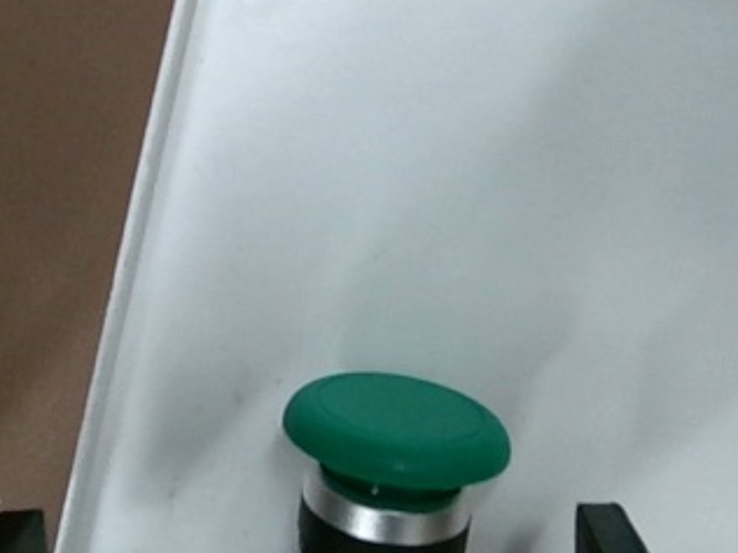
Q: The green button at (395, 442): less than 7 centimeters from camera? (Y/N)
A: N.
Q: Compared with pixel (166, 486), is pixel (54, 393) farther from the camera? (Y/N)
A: Y.
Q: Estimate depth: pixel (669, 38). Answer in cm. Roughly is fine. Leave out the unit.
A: 17
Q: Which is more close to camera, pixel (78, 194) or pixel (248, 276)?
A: pixel (248, 276)
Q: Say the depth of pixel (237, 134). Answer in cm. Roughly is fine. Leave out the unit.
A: 17
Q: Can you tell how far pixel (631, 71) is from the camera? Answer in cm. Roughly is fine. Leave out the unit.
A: 17
